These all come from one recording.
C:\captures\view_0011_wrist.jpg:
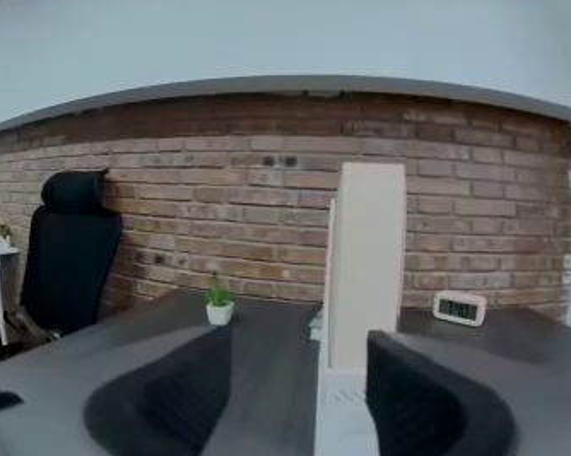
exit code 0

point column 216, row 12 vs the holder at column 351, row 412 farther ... Point column 216, row 12
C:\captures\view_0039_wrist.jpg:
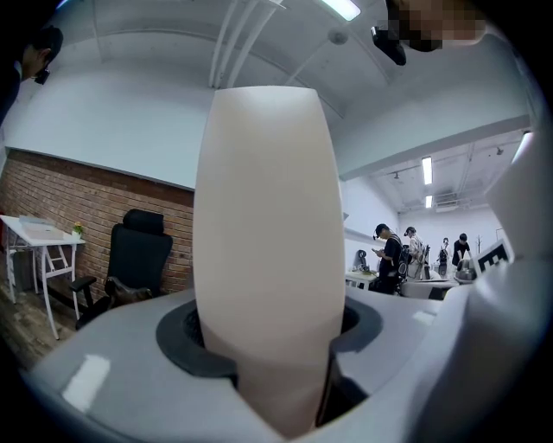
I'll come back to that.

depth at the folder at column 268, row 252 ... 5.5 centimeters
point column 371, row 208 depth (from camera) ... 272.7 centimeters
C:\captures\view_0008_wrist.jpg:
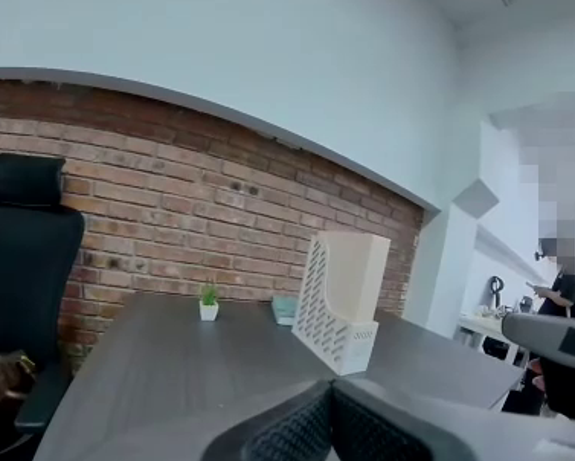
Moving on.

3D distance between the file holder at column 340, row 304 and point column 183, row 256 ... 61.0 centimeters
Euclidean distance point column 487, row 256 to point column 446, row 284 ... 125.3 centimeters
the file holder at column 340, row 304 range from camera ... 49.8 centimeters
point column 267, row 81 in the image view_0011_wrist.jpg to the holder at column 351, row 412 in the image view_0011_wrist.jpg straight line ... 77.3 centimeters
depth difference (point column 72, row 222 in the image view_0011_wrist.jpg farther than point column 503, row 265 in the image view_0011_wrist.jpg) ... 12.5 centimeters
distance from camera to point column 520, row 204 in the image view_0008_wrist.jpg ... 181.5 centimeters
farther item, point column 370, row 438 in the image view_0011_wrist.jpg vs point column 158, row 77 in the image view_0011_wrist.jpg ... Point column 158, row 77 in the image view_0011_wrist.jpg
